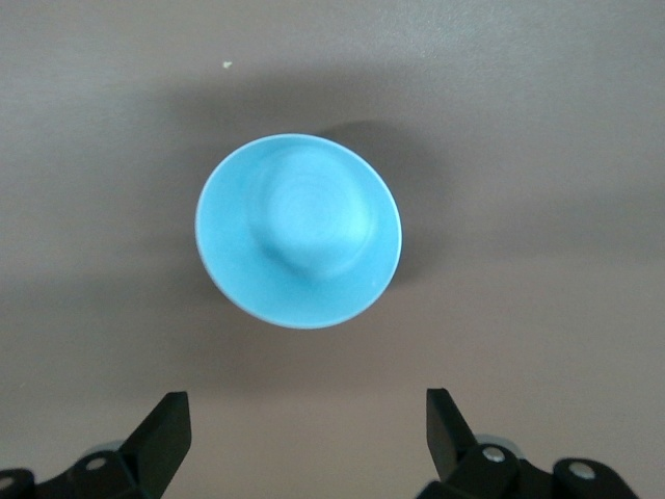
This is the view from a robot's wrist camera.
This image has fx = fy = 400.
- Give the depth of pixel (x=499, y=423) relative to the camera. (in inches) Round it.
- 13 inches
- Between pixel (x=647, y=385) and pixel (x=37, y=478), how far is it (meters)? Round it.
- 0.54 meters
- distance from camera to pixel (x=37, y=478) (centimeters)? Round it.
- 39 centimeters
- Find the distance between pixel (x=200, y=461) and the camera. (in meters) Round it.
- 0.37 meters
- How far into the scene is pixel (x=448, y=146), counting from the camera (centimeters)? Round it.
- 24 centimeters
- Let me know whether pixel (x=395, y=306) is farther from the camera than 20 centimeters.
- yes
